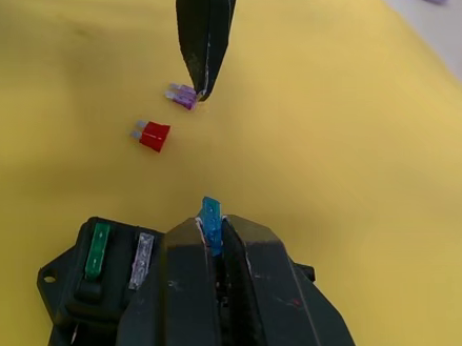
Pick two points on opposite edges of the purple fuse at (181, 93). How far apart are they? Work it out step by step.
Real span ≈ 2.0 cm
Endpoints: (169, 87), (196, 102)
Span in pixels = sqrt((196 - 169)^2 + (102 - 87)^2) = 31 px
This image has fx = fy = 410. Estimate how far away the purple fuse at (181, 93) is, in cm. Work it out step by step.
Distance = focal length * real span / span in pixels = 410 * 2.0 / 31 = 26.5 cm
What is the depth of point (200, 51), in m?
0.151
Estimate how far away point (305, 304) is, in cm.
6.6
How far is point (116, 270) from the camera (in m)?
0.144
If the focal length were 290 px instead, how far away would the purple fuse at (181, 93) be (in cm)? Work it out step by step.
Distance = focal length * real span / span in pixels = 290 * 2.0 / 31 = 18.7 cm
